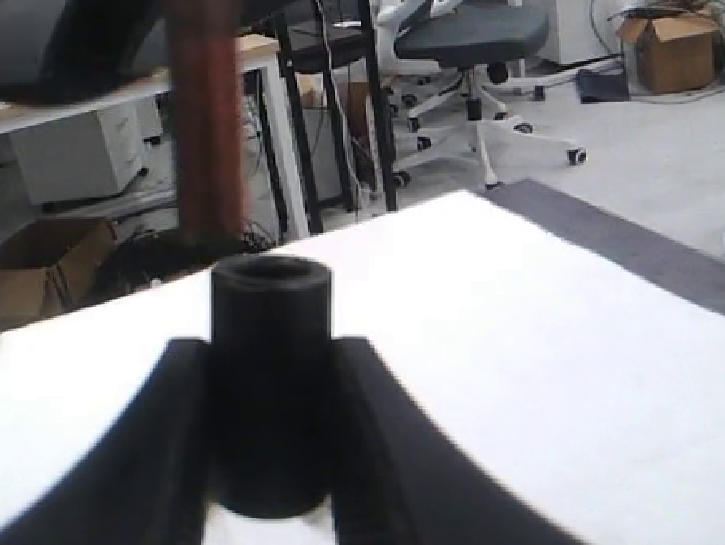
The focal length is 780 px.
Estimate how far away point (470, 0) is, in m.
3.04
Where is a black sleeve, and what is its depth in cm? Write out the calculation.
Location: (270, 385)
Endpoints: (271, 254), (271, 518)
Apparent size = 518 - 254 = 264 px
True size ≈ 3.6 cm
Depth = focal length * true size / apparent size = 780 * 3.6 / 264 = 10.6 cm
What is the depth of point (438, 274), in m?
0.69
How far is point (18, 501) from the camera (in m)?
0.51
